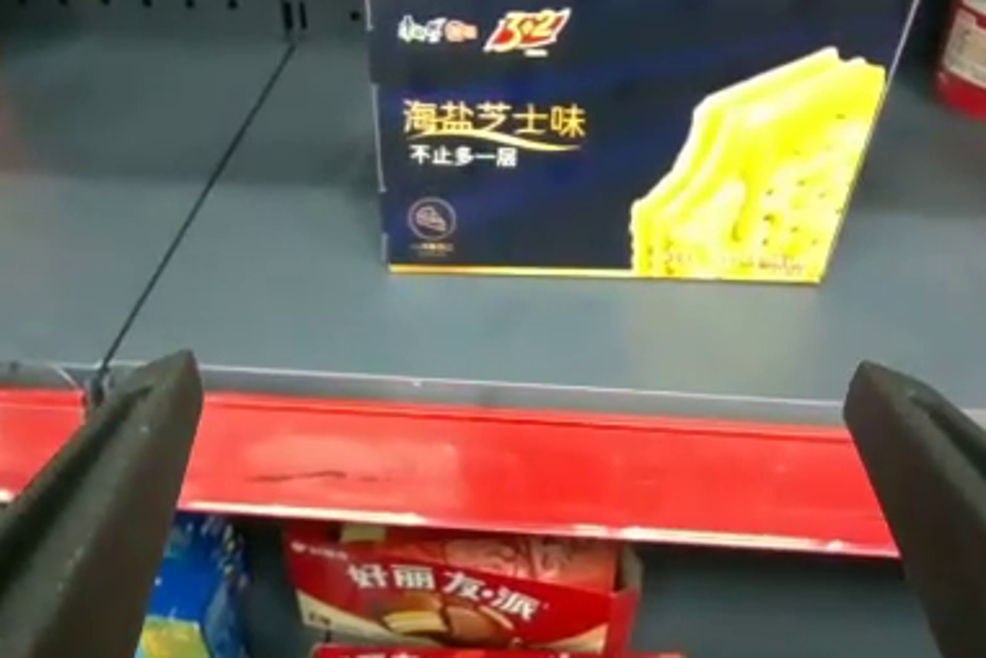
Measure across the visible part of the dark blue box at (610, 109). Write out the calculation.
Real span ≈ 16.8 cm
Opposite edges: (375, 102), (877, 118)
Span in the image = √((877 - 375)² + (118 - 102)²) = 502 px
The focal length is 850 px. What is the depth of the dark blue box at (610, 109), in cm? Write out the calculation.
Depth = focal length × real span / span in the image = 850 × 16.8 / 502 = 28.4 cm
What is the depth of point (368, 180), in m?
0.37
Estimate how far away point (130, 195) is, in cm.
35.9
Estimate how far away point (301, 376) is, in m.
0.28
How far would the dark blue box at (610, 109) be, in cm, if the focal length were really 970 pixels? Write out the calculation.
Depth = focal length × real span / span in the image = 970 × 16.8 / 502 = 32.5 cm
